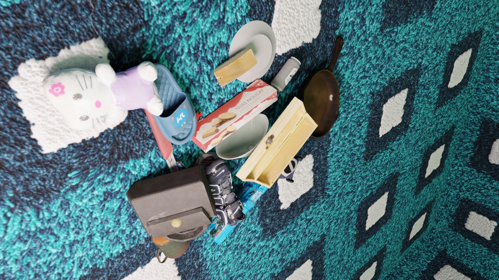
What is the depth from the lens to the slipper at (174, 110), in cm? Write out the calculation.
Opposite edges: (154, 64), (189, 140)
True size across the view ≈ 19.6 cm
Apparent size = √((189 − 154)² + (140 − 64)²) = 84 px
Focal length ≈ 360 px
Depth = focal length × true size ÷ apparent size = 360 × 19.6 ÷ 84 = 84.0 cm
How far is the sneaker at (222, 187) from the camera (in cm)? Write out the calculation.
Opposite edges: (212, 162), (234, 225)
True size across the view ≈ 19.5 cm
Apparent size = √((234 − 212)² + (225 − 162)²) = 67 px
Depth = focal length × true size ÷ apparent size = 360 × 19.5 ÷ 67 = 104.8 cm
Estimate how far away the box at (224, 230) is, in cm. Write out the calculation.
Opposite edges: (259, 184), (212, 240)
True size across the view ≈ 24.6 cm
Apparent size = √((259 − 212)² + (240 − 184)²) = 73 px
Depth = focal length × true size ÷ apparent size = 360 × 24.6 ÷ 73 = 121.3 cm
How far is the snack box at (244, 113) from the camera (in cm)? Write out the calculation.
Opposite edges: (194, 143), (271, 86)
True size across the view ≈ 26.7 cm
Apparent size = √((271 − 194)² + (143 − 86)²) = 96 px
Depth = focal length × true size ÷ apparent size = 360 × 26.7 ÷ 96 = 100.1 cm
